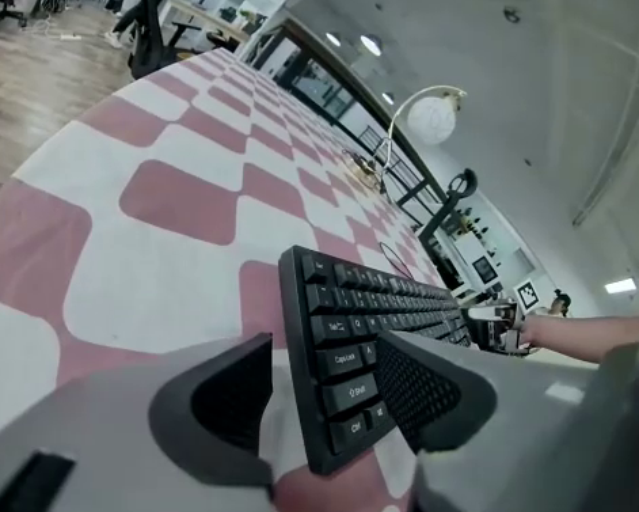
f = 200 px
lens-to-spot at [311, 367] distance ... 116 mm
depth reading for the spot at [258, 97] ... 398 mm
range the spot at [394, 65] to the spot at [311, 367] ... 6888 mm
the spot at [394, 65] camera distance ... 4040 mm
